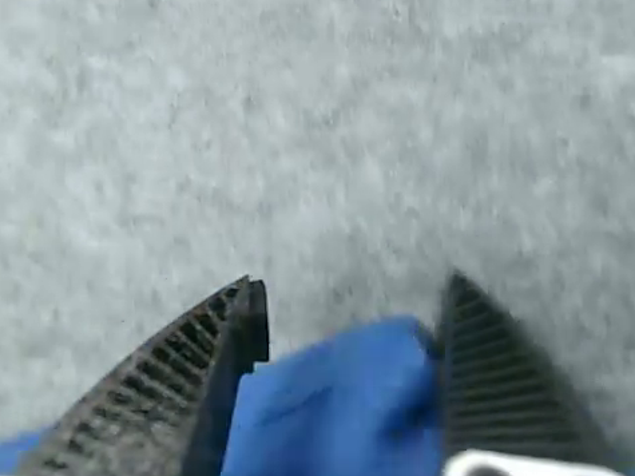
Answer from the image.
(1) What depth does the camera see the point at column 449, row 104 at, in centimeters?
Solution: 16 centimeters
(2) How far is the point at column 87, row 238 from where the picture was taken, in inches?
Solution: 7 inches
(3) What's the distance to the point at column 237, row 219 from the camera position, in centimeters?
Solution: 17 centimeters
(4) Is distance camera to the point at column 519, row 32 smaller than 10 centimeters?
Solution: no
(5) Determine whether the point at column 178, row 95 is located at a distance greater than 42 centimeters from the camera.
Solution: no
